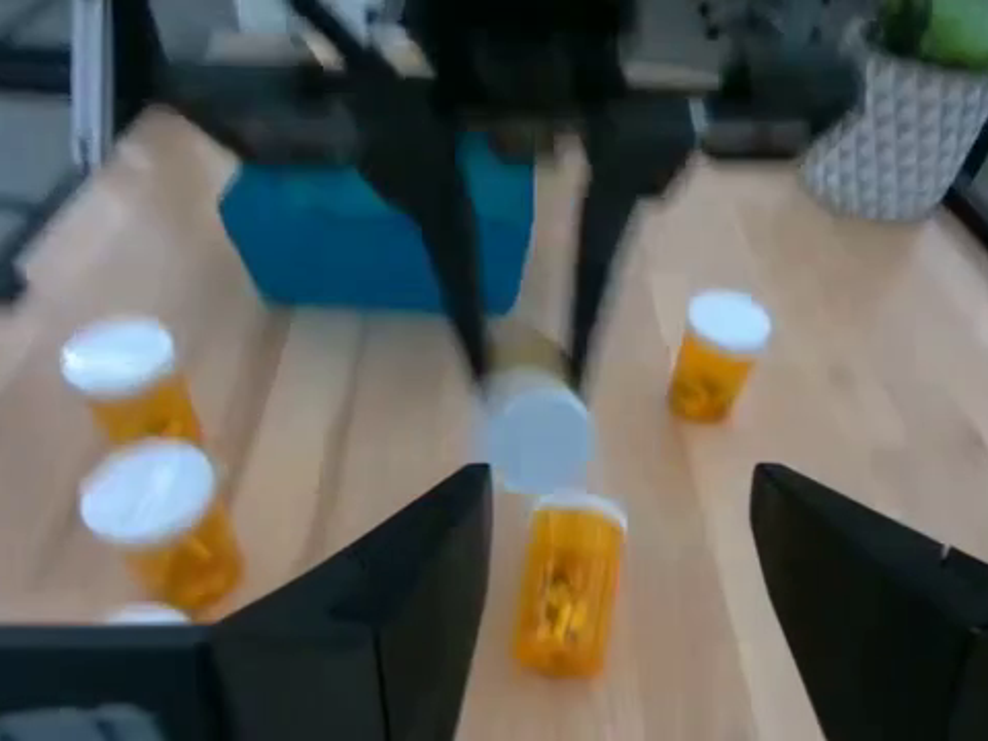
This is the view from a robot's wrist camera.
Question: To decrease the gap between the white cap at (149, 490) and the pale round cap at (729, 320) by moving only the white cap at (149, 490), do I sweep it left or right in the image?
Answer: right

Question: If the arms must not cross, with one working from the image's left and the other from its right, which object goes to the right arm, the pale round cap at (729, 320) or the white cap at (149, 490)?
Answer: the pale round cap

Question: Rotate this image 180 degrees: would the pale round cap at (729, 320) then appear lower than the white cap at (149, 490)?
Answer: yes

Question: A scanner reads this picture one horizontal line at a time, beginning with the bottom line. Which of the pale round cap at (729, 320) or the white cap at (149, 490) does it reach first?
Answer: the white cap

